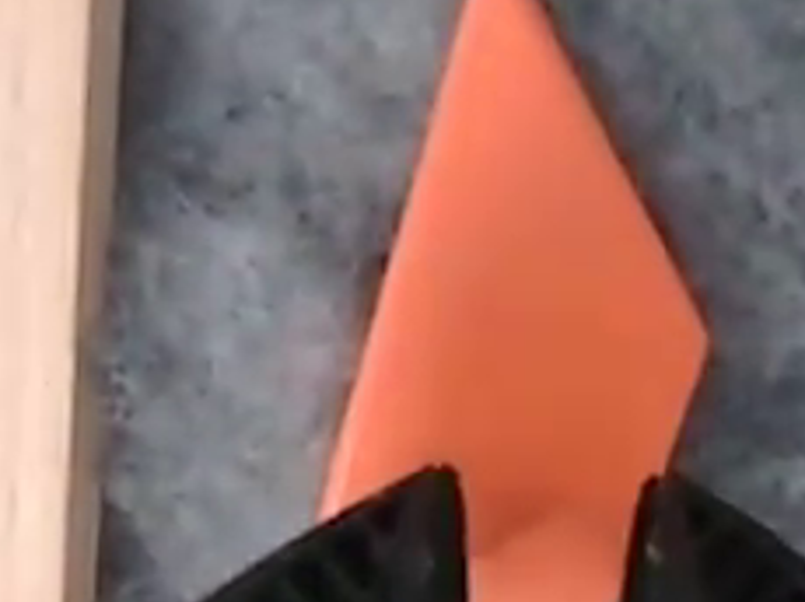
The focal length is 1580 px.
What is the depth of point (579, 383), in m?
0.13
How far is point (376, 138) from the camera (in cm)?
12.9
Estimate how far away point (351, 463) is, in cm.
13.2
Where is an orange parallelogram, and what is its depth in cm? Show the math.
Pixel: (523, 278)
Edge pixels: (361, 348), (676, 440)
Size in the image = √((676 − 361)² + (440 − 348)²) = 328 px
Physical size ≈ 2.7 cm
Depth = focal length × physical size ÷ size in the image = 1580 × 2.7 ÷ 328 = 13.0 cm
